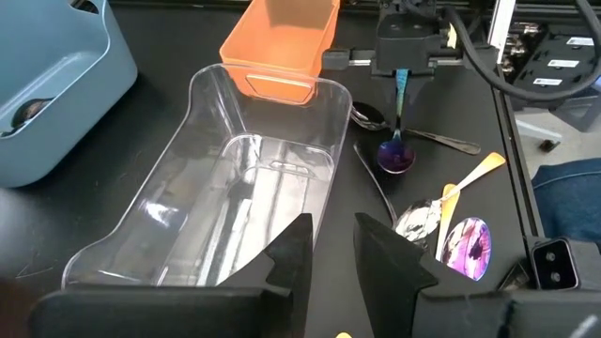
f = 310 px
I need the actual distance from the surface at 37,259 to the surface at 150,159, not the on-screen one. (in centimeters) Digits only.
16.6

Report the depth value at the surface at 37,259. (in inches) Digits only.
13.5

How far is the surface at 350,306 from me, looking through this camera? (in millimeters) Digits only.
302

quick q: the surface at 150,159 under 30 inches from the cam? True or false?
True.

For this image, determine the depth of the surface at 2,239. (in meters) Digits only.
0.357

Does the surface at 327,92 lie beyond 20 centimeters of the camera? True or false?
True.

